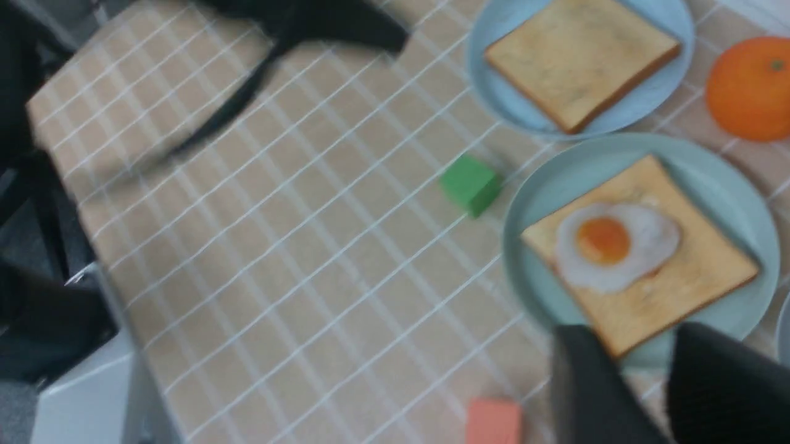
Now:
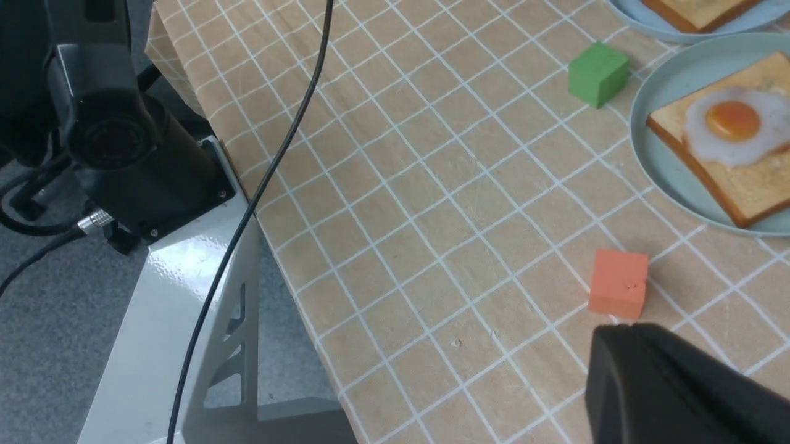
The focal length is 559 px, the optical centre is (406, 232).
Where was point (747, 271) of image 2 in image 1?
hidden
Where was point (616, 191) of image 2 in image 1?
[495, 314]
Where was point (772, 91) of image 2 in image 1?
[643, 203]
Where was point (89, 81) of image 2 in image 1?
moved
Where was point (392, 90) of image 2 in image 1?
[273, 199]
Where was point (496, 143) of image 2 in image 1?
[379, 260]
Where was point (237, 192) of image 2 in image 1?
[122, 328]
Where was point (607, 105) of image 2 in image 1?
[484, 214]
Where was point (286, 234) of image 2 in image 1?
[174, 372]
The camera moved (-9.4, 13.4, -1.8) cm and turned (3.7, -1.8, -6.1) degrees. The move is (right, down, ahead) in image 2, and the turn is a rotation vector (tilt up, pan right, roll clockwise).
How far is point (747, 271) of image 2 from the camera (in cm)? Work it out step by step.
Match in image 1: hidden, so can't triangulate
Depth by eye ≈ 40.1 cm
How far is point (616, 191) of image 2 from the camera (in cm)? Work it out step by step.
Match in image 1: (495, 314)
Lens distortion: small
Corrected for the turn = (495, 314) rotated by (-3.7, 1.8, 6.1) degrees = (503, 362)
Disparity in y = 362 - 191 = 171 px
Pixels from centre = 362 - 232 = 130 px
Depth = (focal length × move down - pixels from centre × move ahead) / disparity = (559 × 13.4 - 130 × (-1.8)) / 171 = (7490.6 - (-234)) / 171 = 7724.6 / 171 = 45.2 cm
